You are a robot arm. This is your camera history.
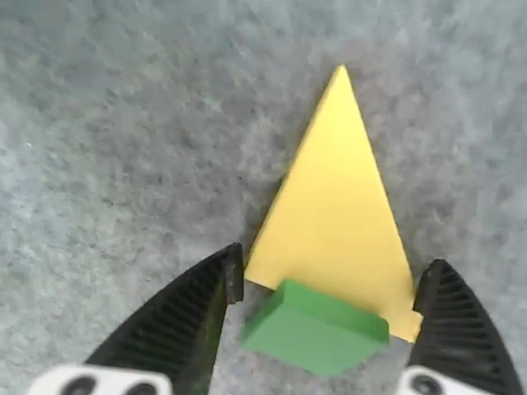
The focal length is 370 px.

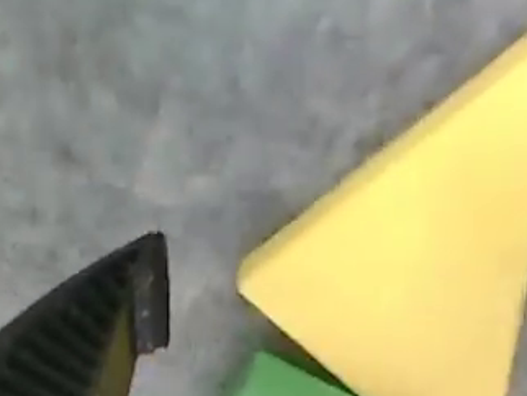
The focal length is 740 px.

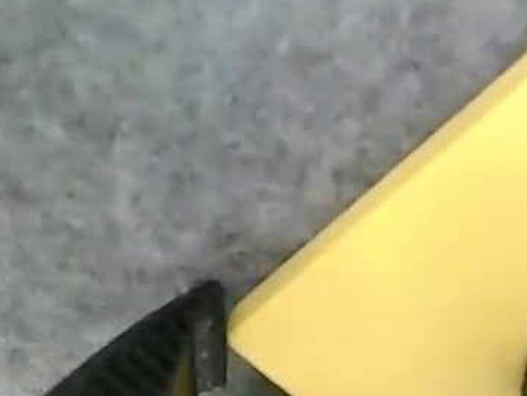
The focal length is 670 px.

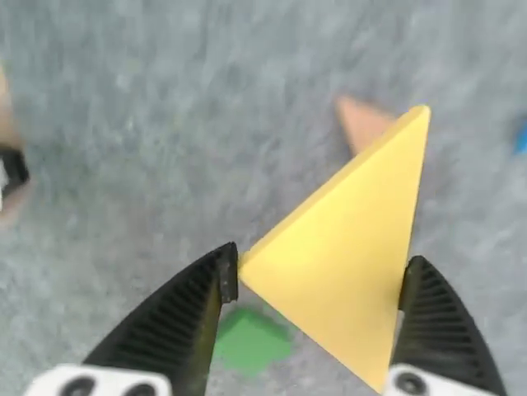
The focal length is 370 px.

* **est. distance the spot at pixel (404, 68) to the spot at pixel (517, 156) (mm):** 73
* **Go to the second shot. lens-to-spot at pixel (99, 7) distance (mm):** 117
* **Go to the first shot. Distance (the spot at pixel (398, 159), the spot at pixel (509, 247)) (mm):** 50
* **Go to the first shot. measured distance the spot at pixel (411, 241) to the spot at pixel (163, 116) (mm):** 85
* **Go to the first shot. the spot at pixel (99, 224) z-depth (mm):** 122
